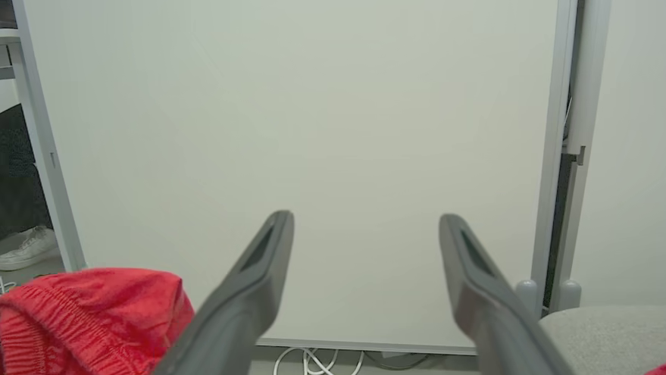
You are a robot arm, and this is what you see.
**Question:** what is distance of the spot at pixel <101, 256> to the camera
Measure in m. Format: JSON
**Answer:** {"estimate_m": 0.865}

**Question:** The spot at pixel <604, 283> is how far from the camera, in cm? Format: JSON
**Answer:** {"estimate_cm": 64.8}

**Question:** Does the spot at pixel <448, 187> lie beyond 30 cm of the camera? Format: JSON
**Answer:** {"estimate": true}

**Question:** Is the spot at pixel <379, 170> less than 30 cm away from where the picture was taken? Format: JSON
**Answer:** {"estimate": false}

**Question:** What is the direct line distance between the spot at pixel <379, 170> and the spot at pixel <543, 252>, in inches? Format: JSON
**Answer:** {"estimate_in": 13.7}

